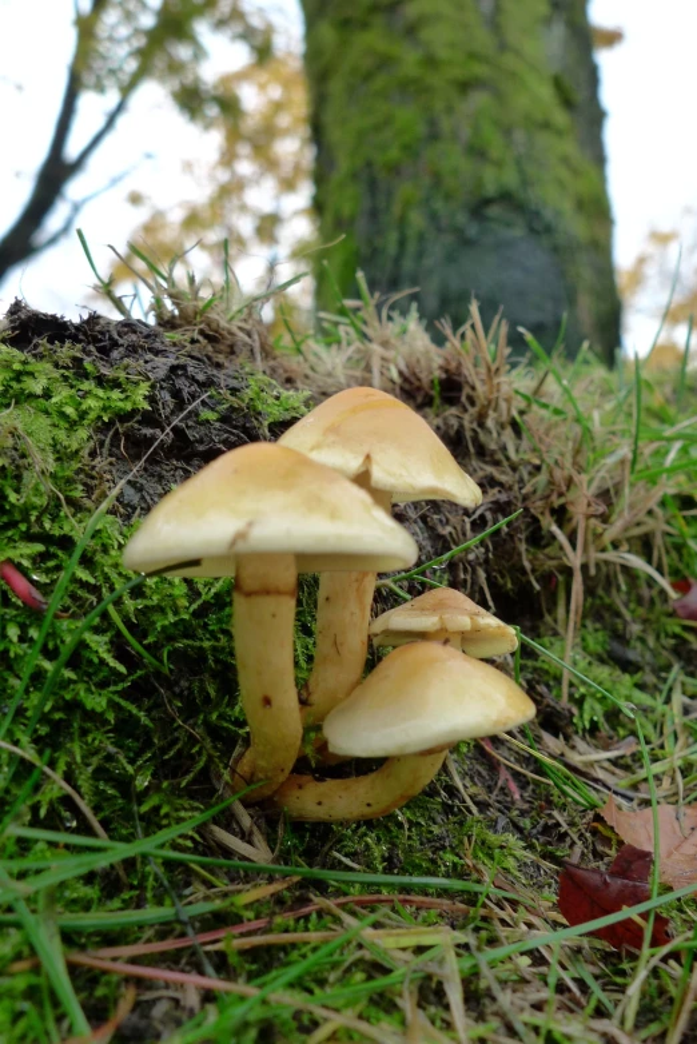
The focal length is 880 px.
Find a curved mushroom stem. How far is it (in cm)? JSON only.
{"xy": [267, 669], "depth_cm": 18.2}
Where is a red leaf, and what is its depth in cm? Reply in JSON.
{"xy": [610, 899], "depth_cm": 19.7}
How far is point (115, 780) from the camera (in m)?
0.195
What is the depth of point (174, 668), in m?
0.211
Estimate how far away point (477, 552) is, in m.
0.288
